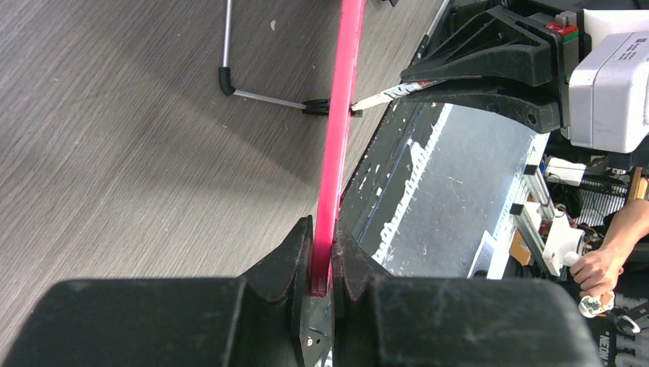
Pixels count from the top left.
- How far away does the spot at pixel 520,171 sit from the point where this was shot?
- 81.3 centimeters.
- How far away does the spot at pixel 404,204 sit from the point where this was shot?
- 51.3 centimeters.
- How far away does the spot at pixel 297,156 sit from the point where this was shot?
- 37.2 centimeters.
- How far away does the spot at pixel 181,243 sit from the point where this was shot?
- 30.0 centimeters.
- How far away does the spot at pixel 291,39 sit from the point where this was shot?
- 34.8 centimeters.
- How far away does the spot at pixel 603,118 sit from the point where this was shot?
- 14.5 centimeters.
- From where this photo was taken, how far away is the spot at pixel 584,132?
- 15.6 centimeters.
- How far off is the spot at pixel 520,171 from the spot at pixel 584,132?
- 75.0 centimeters.
